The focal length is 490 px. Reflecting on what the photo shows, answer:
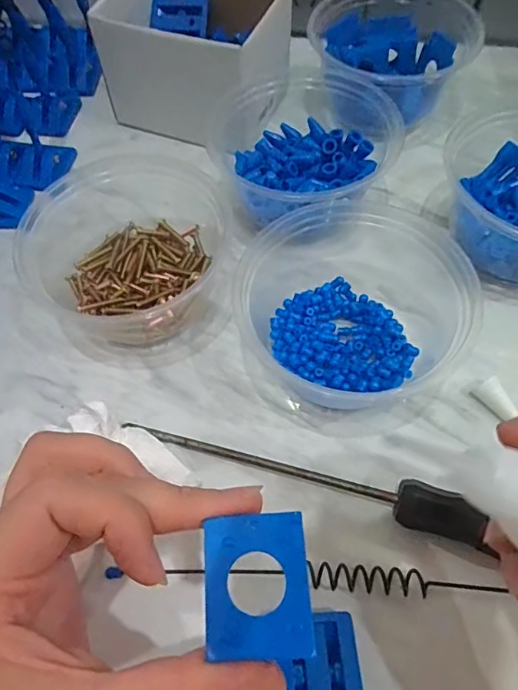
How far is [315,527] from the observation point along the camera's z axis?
0.803ft

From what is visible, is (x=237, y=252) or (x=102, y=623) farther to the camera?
(x=237, y=252)

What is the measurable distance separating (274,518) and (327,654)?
0.094 metres

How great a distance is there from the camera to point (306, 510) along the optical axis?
0.249 metres

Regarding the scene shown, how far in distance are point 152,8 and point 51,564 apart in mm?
401

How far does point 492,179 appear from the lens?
0.321 m

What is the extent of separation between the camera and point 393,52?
0.388 metres

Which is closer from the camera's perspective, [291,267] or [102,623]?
[102,623]

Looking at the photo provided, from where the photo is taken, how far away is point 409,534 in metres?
0.244

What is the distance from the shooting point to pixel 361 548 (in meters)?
0.239

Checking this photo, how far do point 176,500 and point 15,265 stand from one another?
246mm

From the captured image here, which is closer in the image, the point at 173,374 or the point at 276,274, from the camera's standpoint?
the point at 173,374

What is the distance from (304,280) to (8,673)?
0.252 m

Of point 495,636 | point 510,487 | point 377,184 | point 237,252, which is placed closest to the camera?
point 510,487

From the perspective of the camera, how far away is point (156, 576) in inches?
5.72

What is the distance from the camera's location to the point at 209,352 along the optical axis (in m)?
0.298

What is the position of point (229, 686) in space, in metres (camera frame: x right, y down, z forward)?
(-0.008, 0.097, 0.137)

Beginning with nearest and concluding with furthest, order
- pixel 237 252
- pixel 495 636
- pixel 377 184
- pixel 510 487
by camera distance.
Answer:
pixel 510 487, pixel 495 636, pixel 237 252, pixel 377 184

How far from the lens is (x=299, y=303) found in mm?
296

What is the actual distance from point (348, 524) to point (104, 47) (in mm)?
352

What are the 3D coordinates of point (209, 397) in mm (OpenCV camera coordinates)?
(-29, 31, 284)

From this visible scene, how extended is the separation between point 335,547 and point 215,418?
0.092 metres

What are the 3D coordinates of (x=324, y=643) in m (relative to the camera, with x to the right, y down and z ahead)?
(0.028, 0.129, 0.211)
